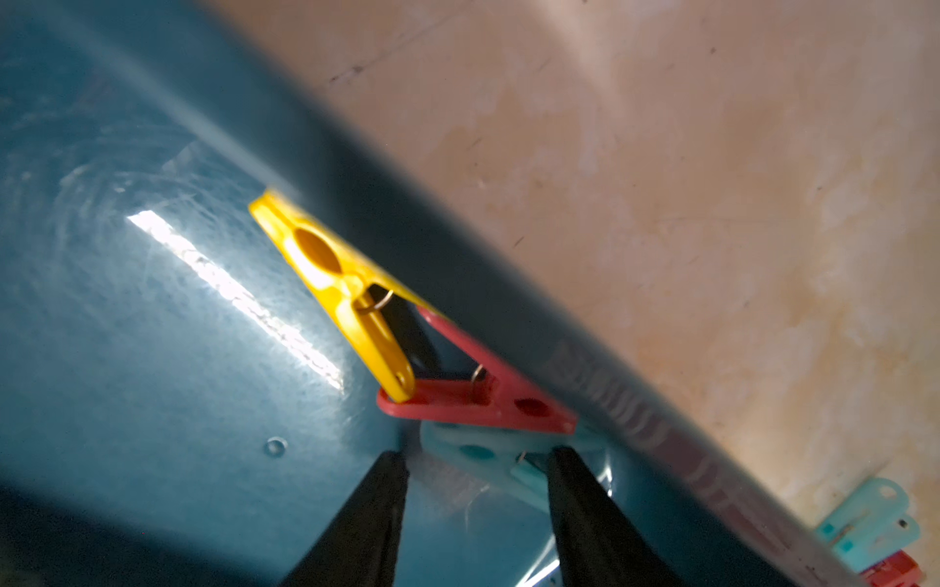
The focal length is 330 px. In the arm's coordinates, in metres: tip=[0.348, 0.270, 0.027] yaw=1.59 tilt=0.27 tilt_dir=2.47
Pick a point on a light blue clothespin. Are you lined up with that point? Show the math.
Light blue clothespin: at (473, 453)
Where the gripper would land: (470, 461)
Offset right in the image ≈ 0.001 m
Offset up in the image ≈ 0.003 m
Image right, in the arm's axes = (cos(yaw), sin(yaw)) = (cos(1.59), sin(1.59)) = (-0.019, 1.000)
Image up, in the arm's axes = (-sin(yaw), cos(yaw)) = (-1.000, -0.019)
Move = offset right × image right + offset up × image up = 0.001 × (-0.019, 1.000) + 0.003 × (-1.000, -0.019) = (-0.003, 0.001) m
Goal = tip + move = (0.348, 0.270) + (-0.003, 0.001) = (0.345, 0.271) m
Distance to move = √((-0.003)² + 0.001²) = 0.003 m
Lined up (within 0.02 m)? 0.003 < 0.02, so yes
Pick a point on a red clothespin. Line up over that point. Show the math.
Red clothespin: at (483, 401)
Where the gripper would land: (470, 461)
Offset right in the image ≈ 0.002 m
Offset up in the image ≈ 0.022 m
Image right, in the arm's axes = (cos(yaw), sin(yaw)) = (cos(1.59), sin(1.59)) = (-0.019, 1.000)
Image up, in the arm's axes = (-sin(yaw), cos(yaw)) = (-1.000, -0.019)
Move = offset right × image right + offset up × image up = 0.002 × (-0.019, 1.000) + 0.022 × (-1.000, -0.019) = (-0.022, 0.002) m
Goal = tip + move = (0.348, 0.270) + (-0.022, 0.002) = (0.326, 0.272) m
Distance to move = √((-0.022)² + 0.002²) = 0.022 m
Lined up already (within 0.02 m)? 0.022 ≥ 0.02, so no
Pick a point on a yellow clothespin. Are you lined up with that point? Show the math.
Yellow clothespin: at (330, 275)
Where the gripper would land: (470, 461)
Offset right in the image ≈ -0.034 m
Offset up in the image ≈ 0.058 m
Image right, in the arm's axes = (cos(yaw), sin(yaw)) = (cos(1.59), sin(1.59)) = (-0.019, 1.000)
Image up, in the arm's axes = (-sin(yaw), cos(yaw)) = (-1.000, -0.019)
Move = offset right × image right + offset up × image up = -0.034 × (-0.019, 1.000) + 0.058 × (-1.000, -0.019) = (-0.057, -0.035) m
Goal = tip + move = (0.348, 0.270) + (-0.057, -0.035) = (0.291, 0.235) m
Distance to move = √((-0.057)² + (-0.035)²) = 0.067 m
Lined up (within 0.02 m)? 0.067 ≥ 0.02, so no
